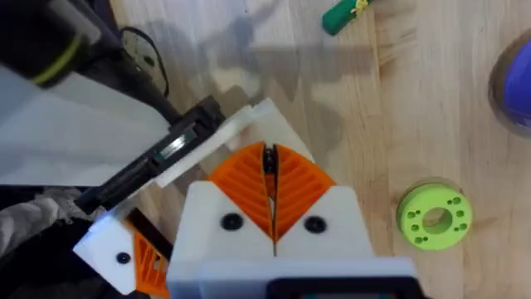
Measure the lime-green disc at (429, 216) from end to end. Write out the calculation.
True size ≈ 9.1 cm
Edge pixels: (397, 216), (471, 216)
Apparent size = 471 - 397 = 74 px
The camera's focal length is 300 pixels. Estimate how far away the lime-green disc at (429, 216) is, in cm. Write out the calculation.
Distance = focal length · true size / apparent size = 300 · 9.1 / 74 = 36.9 cm
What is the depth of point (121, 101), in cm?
15.0
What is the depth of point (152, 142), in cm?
17.4
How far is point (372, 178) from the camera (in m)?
0.391
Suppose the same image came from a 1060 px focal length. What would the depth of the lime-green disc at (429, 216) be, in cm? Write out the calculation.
Distance = focal length · true size / apparent size = 1060 · 9.1 / 74 = 130.4 cm
